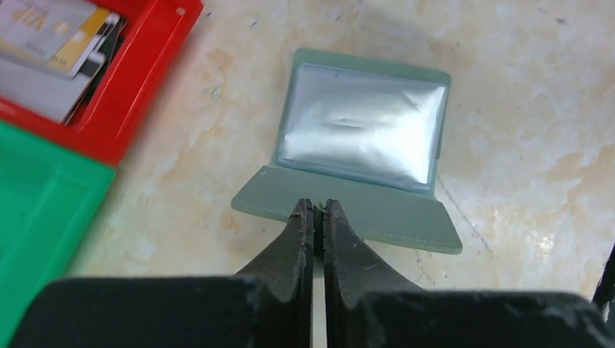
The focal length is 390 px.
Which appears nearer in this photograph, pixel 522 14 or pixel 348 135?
pixel 348 135

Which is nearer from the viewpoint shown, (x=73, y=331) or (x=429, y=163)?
(x=73, y=331)

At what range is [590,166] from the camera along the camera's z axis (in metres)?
0.237

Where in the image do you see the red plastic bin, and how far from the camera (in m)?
(141, 65), 0.231 m

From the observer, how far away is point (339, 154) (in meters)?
0.237

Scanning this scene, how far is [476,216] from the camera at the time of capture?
23.5cm

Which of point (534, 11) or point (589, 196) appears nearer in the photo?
point (589, 196)

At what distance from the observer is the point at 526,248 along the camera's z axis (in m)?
0.229

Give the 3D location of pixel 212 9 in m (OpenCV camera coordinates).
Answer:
(-0.069, -0.120, 0.279)

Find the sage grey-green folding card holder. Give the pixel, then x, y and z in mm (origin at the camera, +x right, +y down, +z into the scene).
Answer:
(392, 215), at (41, 20, 190)

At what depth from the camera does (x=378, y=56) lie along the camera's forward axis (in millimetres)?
263

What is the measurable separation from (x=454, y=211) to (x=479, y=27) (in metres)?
0.132

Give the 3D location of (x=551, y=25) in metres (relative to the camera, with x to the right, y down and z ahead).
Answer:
(0.171, -0.104, 0.260)

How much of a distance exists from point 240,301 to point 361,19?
270mm

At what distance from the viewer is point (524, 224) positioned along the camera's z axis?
23.2 centimetres

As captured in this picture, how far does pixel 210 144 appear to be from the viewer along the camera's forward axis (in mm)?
256

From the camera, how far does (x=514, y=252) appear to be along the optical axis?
0.752ft

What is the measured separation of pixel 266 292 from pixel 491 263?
228 millimetres

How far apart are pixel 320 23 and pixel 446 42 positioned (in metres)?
0.089
